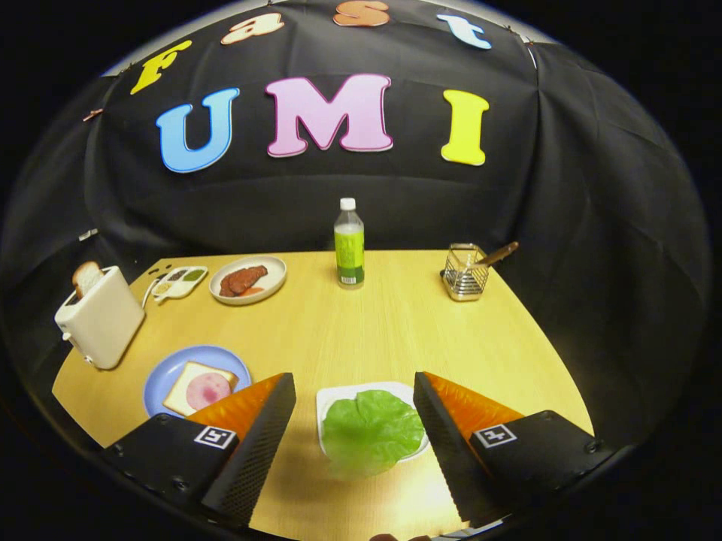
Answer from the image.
please estimate depth for the spot at pixel column 388, row 302
Use cm. A rough figure will do. Use a full sentence. The spot at pixel column 388, row 302 is at a depth of 48 centimetres.
How much is the distance from the spot at pixel column 160, row 369 to the flat green lettuce leaf near column 372, row 430? Use cm. A rough figure will do. Use a full sentence. The spot at pixel column 160, row 369 and the flat green lettuce leaf near column 372, row 430 are 34 centimetres apart.
Checking: how far is the spot at pixel column 396, row 122 from the spot at pixel column 232, row 204? Use cm. A rough figure will do. Use a full sentence. The spot at pixel column 396, row 122 and the spot at pixel column 232, row 204 sit about 56 centimetres from each other.
Is the flat green lettuce leaf near column 372, row 430 nearer to the camera than the spot at pixel column 311, row 303, or the other way round? Use a full sentence. Looking at the spot at pixel column 311, row 303 and the flat green lettuce leaf near column 372, row 430, the camera sits closer to the flat green lettuce leaf near column 372, row 430.
Find the depth of the spot at pixel column 160, row 369. Use cm. A rough figure will do. Use a full sentence. Relative to the camera, the spot at pixel column 160, row 369 sits at a depth of 26 centimetres.
The spot at pixel column 232, row 204 closer than the spot at pixel column 396, row 122? No.
